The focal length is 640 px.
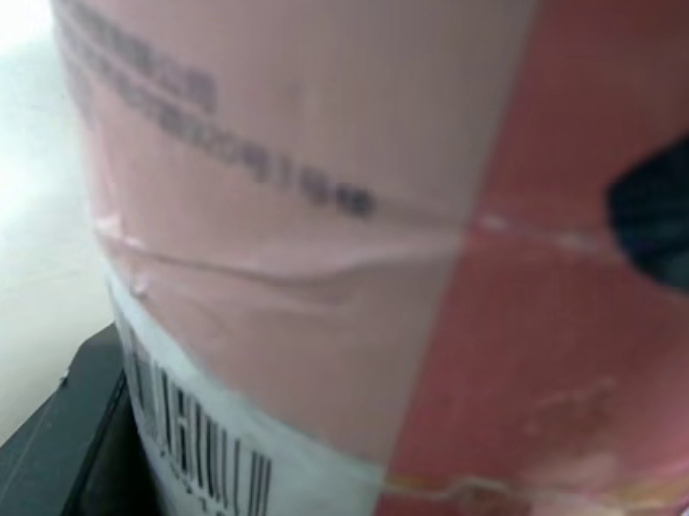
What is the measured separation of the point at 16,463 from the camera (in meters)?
0.061

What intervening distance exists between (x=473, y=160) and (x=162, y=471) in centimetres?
4.5

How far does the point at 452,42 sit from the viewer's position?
3.6cm

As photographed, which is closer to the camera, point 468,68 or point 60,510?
point 468,68

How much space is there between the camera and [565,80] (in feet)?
0.120

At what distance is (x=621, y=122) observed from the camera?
3.7 cm

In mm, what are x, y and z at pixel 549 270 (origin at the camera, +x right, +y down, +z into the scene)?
(13, 1, 41)

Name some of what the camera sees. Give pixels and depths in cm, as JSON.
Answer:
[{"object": "barcode", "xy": [198, 442], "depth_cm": 5.5}]

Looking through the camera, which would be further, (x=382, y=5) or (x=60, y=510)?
(x=60, y=510)

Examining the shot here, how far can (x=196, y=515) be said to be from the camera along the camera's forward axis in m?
0.061

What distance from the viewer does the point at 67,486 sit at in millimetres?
59

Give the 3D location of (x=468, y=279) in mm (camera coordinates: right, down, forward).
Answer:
(8, 1, 41)

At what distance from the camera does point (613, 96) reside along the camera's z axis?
3.7 cm

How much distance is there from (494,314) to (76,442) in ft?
0.144

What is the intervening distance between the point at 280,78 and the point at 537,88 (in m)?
0.015

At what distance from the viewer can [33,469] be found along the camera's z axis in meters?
0.060
